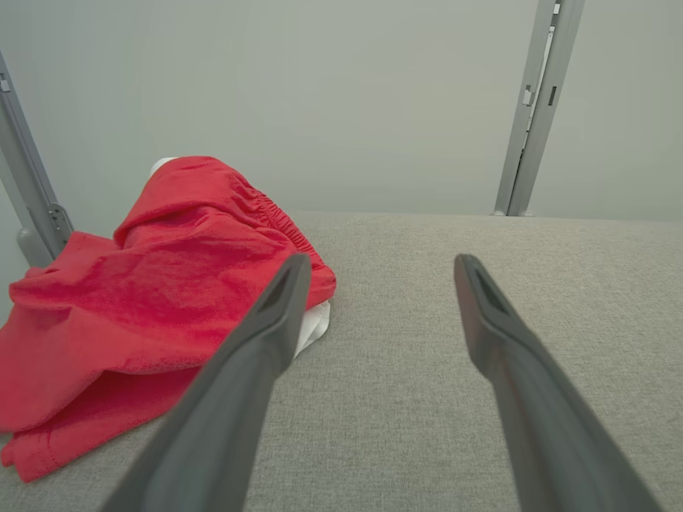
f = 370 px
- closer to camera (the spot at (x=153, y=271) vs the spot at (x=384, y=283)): spot at (x=153, y=271)
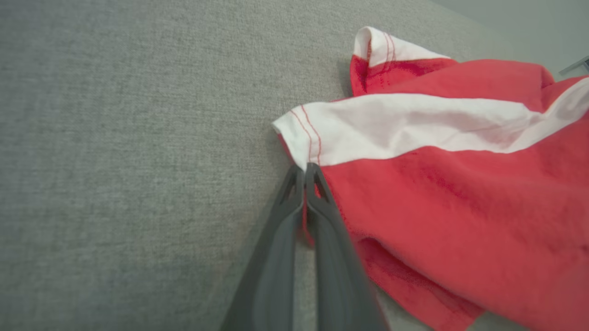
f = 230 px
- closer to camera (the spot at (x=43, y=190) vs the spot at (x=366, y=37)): spot at (x=43, y=190)
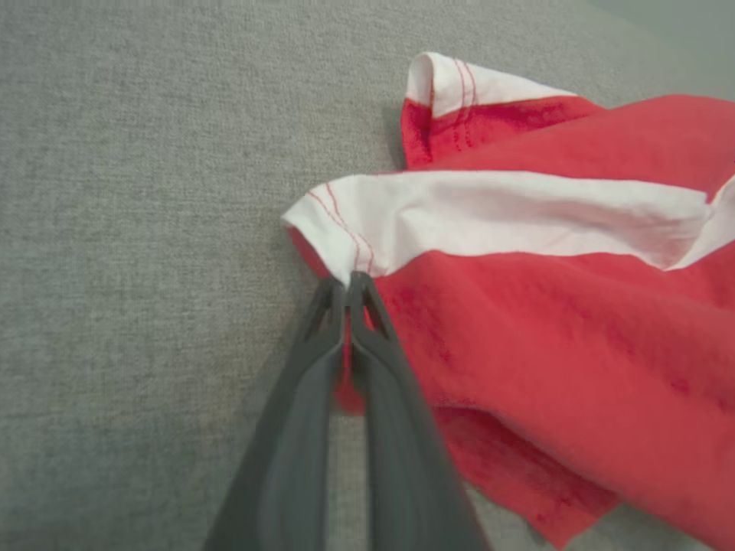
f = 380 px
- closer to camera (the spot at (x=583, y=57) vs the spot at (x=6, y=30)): spot at (x=6, y=30)
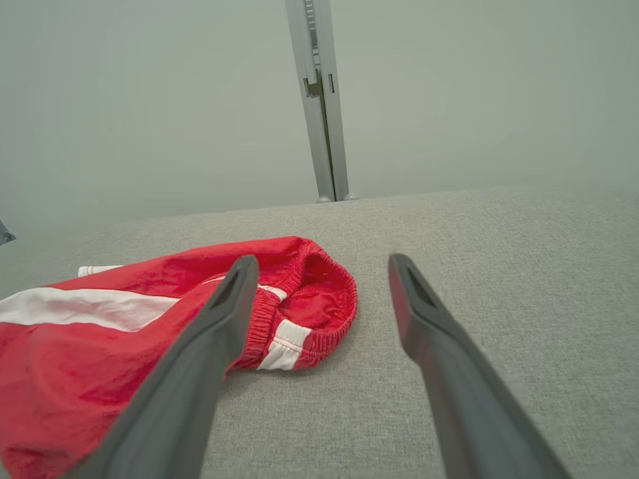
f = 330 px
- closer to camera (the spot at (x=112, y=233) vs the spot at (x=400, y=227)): spot at (x=400, y=227)
